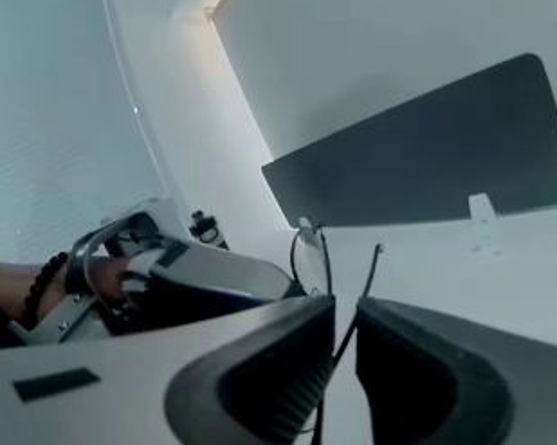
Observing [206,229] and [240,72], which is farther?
[240,72]

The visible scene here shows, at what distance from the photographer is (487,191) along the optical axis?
0.355 meters

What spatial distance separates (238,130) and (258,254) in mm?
477

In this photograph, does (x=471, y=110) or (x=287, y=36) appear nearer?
(x=471, y=110)

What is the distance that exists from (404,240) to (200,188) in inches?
28.19

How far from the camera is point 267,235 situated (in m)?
0.997

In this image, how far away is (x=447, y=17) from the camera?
0.335 metres

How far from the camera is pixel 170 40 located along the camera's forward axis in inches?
35.10

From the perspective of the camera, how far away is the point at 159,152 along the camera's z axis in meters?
0.913

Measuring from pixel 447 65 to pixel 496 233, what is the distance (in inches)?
12.81

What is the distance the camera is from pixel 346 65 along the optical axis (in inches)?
22.37

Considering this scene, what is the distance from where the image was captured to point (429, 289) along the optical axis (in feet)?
1.132

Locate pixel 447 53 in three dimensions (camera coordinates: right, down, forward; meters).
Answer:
(0.306, -0.310, 0.372)

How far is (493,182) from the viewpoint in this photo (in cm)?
34.0

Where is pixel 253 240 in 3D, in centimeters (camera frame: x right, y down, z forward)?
(-9.1, 6.5, 101.6)

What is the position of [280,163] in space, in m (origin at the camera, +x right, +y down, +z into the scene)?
(0.002, -0.166, 0.764)

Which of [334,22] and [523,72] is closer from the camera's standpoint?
[523,72]

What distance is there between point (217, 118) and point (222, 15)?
395 mm

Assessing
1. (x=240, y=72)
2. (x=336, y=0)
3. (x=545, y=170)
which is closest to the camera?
(x=545, y=170)

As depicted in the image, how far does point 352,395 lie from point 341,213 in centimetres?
45.8

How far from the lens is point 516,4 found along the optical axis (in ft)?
0.785

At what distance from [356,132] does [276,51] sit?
442 mm

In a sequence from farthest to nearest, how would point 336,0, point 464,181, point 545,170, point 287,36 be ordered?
point 287,36 → point 336,0 → point 464,181 → point 545,170
